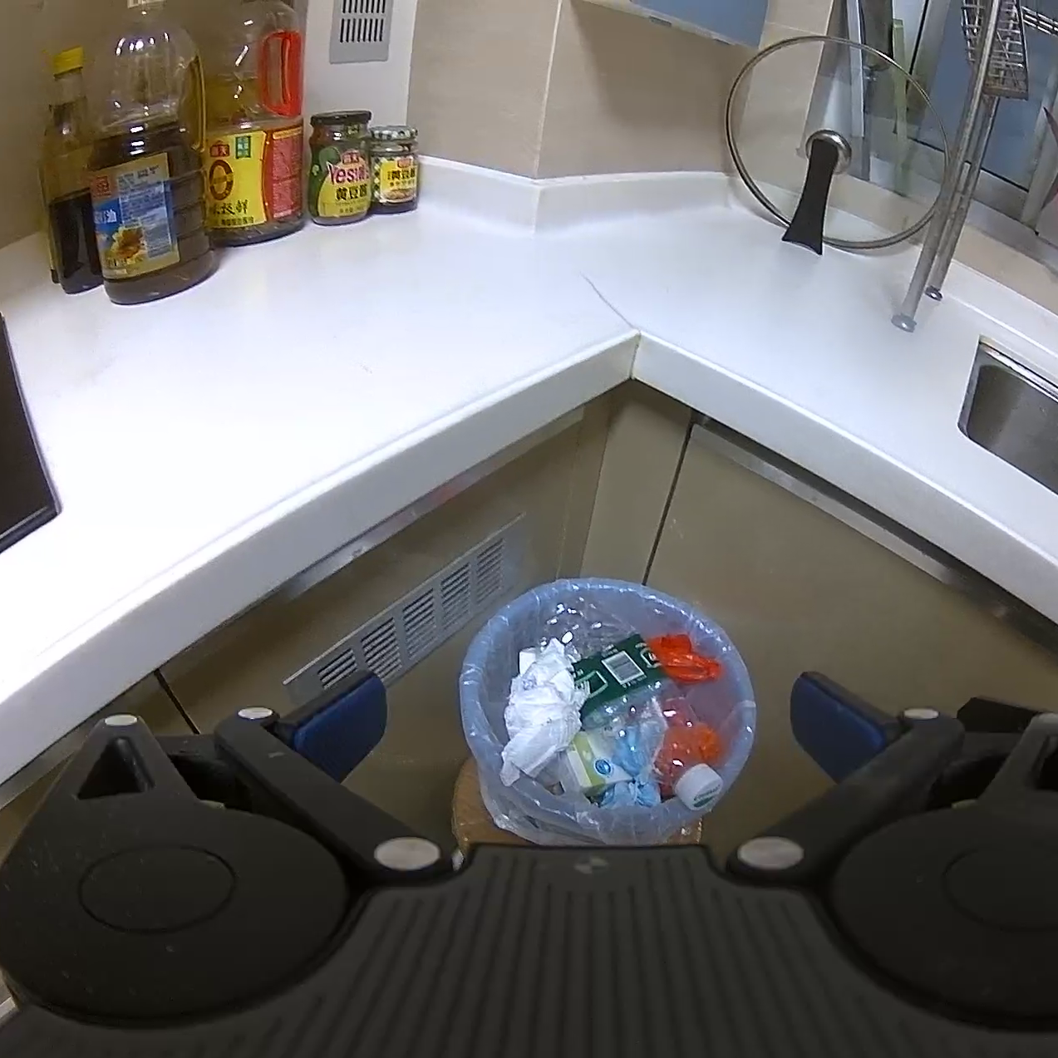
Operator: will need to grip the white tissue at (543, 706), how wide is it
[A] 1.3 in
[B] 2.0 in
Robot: [B]
